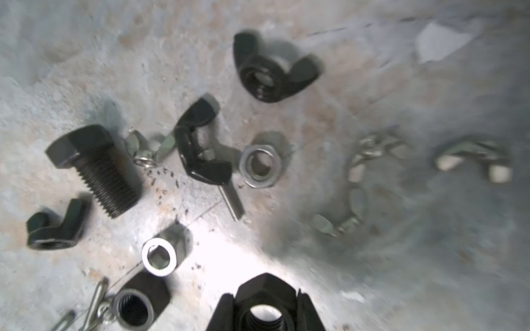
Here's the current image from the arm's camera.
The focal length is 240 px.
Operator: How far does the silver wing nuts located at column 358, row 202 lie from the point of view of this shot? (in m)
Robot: Looks like 0.113 m.
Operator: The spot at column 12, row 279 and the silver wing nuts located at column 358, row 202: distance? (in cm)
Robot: Roughly 19.9 cm in a straight line.
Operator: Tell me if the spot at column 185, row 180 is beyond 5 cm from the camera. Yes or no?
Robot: yes
